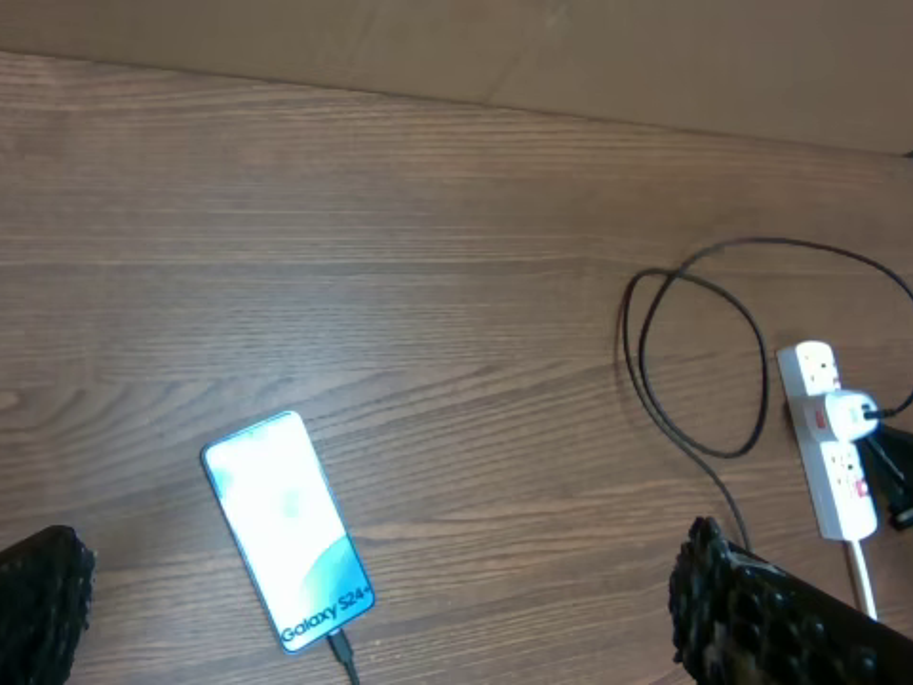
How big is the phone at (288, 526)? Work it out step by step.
True size ≈ 15.7 cm
Endpoints: (247, 429), (333, 630)
Size in pixels = √((333 − 247)² + (630 − 429)²) = 219 px
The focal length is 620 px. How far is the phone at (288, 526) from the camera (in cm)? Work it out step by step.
Depth = focal length × true size ÷ size in pixels = 620 × 15.7 ÷ 219 = 44.4 cm
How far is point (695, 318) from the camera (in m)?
0.65
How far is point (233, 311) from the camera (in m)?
0.47
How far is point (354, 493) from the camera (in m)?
0.48
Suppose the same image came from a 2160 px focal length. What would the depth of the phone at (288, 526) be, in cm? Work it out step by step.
Depth = focal length × true size ÷ size in pixels = 2160 × 15.7 ÷ 219 = 154.8 cm
